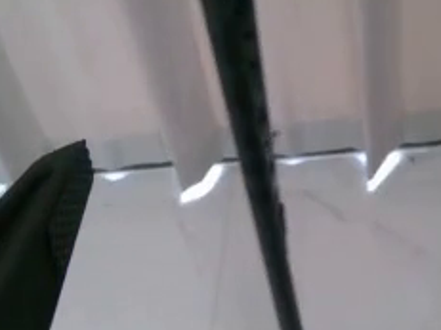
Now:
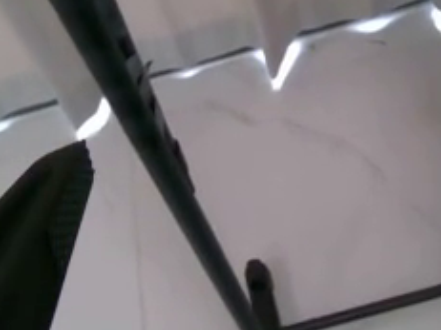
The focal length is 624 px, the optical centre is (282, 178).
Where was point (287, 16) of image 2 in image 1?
[393, 126]
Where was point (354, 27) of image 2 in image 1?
out of view
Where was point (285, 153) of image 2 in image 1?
[368, 251]
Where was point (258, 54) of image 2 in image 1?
[361, 156]
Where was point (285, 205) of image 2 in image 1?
[359, 299]
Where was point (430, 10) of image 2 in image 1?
out of view
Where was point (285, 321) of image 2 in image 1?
out of view
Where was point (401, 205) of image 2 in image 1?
out of view
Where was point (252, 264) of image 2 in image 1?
out of view
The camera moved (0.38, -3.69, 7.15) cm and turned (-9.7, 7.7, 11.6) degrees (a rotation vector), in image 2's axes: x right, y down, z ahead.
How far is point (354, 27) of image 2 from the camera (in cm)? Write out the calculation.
In image 1: out of view, so can't triangulate
Depth by eye ≈ 131.6 cm
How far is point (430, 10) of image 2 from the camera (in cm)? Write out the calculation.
In image 1: out of view, so can't triangulate
Depth by eye ≈ 130.3 cm
